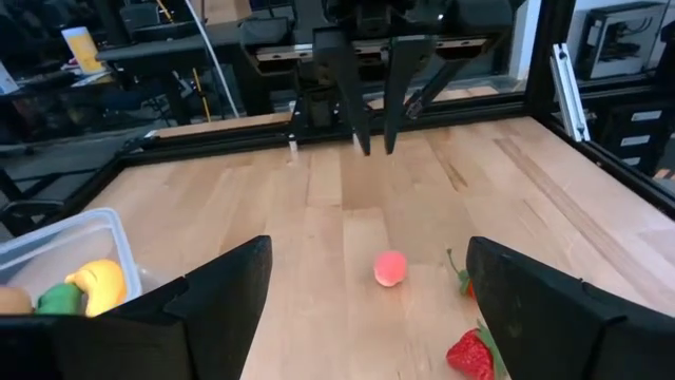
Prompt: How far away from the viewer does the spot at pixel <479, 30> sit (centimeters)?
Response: Approx. 23.1 centimeters

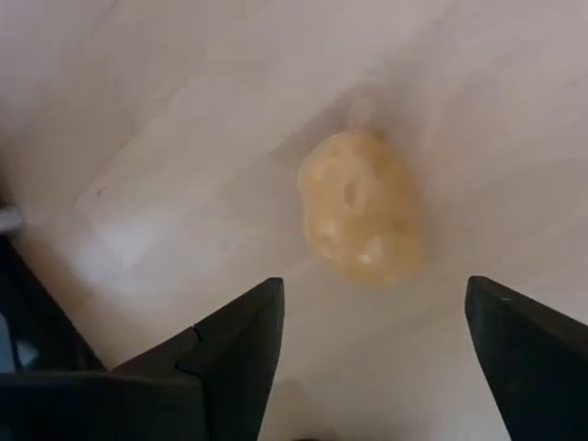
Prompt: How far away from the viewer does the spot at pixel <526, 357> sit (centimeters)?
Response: Approx. 7.3 centimeters

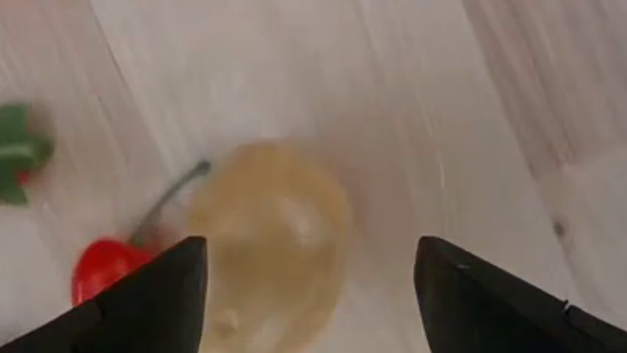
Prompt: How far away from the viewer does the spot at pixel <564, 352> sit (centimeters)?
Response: Approx. 6.5 centimeters

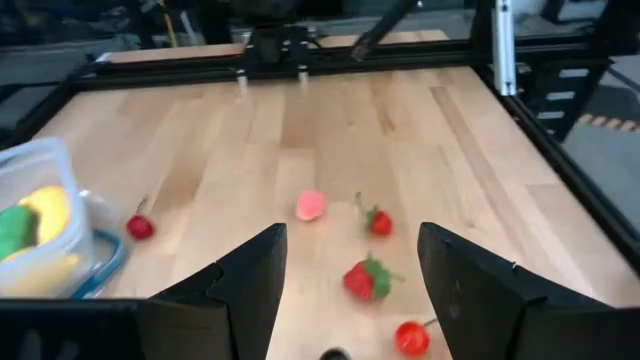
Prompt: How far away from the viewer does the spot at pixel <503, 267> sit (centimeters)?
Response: Approx. 7.3 centimeters

